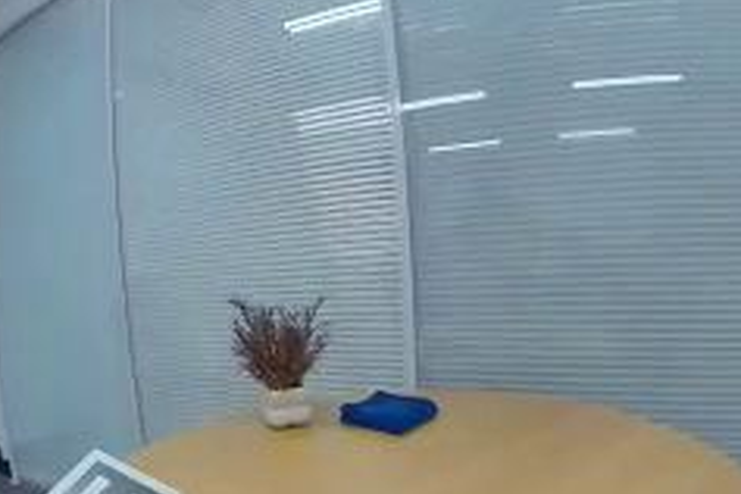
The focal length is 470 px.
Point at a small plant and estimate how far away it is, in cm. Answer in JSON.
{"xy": [279, 342], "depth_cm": 87.9}
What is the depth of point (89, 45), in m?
1.617
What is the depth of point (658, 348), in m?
0.960
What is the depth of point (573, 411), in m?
0.869
